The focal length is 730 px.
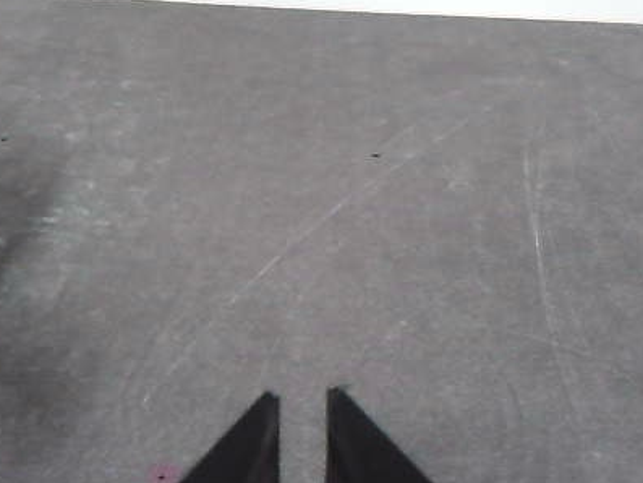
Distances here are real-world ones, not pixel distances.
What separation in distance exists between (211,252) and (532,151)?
0.229 m

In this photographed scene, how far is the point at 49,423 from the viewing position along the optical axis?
26.0cm

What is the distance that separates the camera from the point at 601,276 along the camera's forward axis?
362 mm

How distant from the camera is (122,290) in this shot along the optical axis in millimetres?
324

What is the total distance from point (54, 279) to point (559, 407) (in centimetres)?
22.2

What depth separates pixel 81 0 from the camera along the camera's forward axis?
0.656 metres

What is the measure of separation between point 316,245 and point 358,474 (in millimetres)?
275

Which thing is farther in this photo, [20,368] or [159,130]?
[159,130]

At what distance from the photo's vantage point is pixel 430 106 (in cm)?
51.8

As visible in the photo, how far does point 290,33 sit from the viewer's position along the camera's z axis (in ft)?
2.050

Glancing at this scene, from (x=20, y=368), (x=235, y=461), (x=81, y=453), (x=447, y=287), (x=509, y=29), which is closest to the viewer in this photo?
(x=235, y=461)

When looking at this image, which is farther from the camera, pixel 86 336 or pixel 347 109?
pixel 347 109

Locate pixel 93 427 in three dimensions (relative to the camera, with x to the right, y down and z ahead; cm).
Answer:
(-8.2, 6.7, 26.0)

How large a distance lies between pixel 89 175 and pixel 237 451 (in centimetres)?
33.4

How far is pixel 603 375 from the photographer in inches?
11.98

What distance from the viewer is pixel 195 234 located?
365 millimetres

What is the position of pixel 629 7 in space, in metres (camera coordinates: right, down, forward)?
(0.279, -0.213, 0.676)

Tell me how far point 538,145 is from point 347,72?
16.2 cm

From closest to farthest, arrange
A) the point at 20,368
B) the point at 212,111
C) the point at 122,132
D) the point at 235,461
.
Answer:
1. the point at 235,461
2. the point at 20,368
3. the point at 122,132
4. the point at 212,111

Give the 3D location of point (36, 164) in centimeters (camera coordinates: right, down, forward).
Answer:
(-16.1, -4.4, 41.0)

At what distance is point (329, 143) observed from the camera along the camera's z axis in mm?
458

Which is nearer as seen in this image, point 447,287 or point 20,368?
point 20,368

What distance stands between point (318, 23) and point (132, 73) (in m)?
0.200
